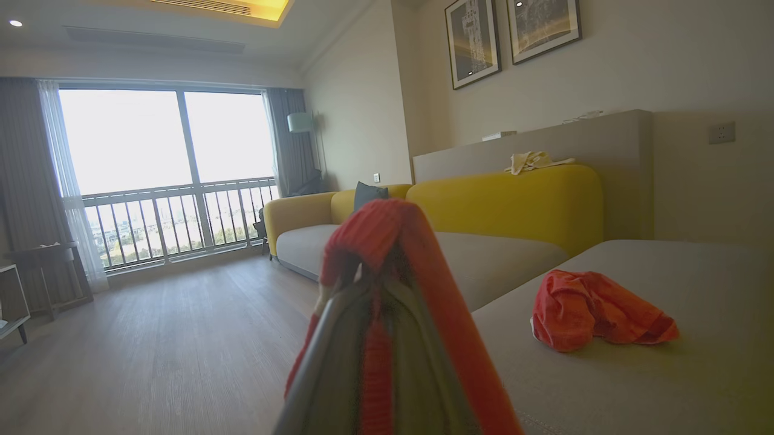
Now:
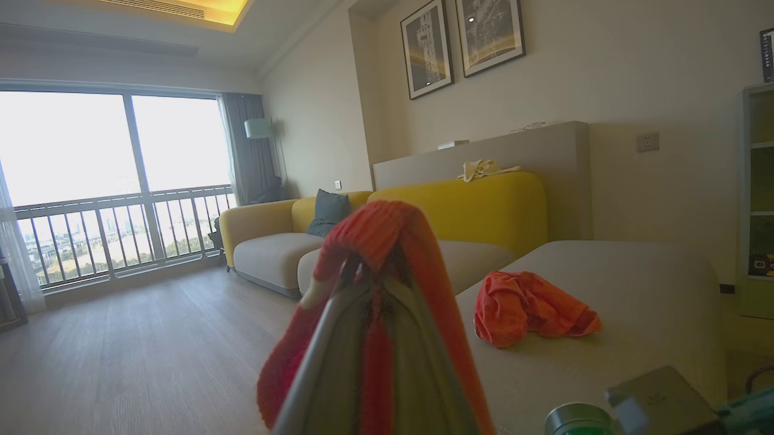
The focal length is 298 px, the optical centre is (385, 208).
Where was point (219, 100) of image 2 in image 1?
[263, 95]
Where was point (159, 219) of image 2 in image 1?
[208, 208]
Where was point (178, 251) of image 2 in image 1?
[225, 239]
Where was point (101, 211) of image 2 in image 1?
[157, 200]
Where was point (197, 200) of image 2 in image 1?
[243, 192]
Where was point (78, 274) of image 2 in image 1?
[137, 258]
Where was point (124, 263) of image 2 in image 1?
[177, 249]
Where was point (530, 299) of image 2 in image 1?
[597, 302]
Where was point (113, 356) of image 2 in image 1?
[168, 335]
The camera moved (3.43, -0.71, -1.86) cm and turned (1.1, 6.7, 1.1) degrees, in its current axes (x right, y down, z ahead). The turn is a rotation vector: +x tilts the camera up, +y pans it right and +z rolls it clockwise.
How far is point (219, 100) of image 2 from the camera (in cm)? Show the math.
Same point in image 1: (263, 95)
Lens distortion: small
Without the rotation = (263, 95) rotated by (-1.1, -6.7, -1.1) degrees = (219, 98)
Disparity in y = 98 - 100 = -2 px, too small to triangulate
Estimated depth: about 328.7 cm
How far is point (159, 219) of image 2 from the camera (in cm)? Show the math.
Same point in image 1: (208, 208)
Lens distortion: small
Without the rotation = (208, 208) rotated by (-1.1, -6.7, -1.1) degrees = (157, 218)
Disparity in x = 157 - 159 = -2 px, too small to triangulate
Estimated depth: about 298.7 cm
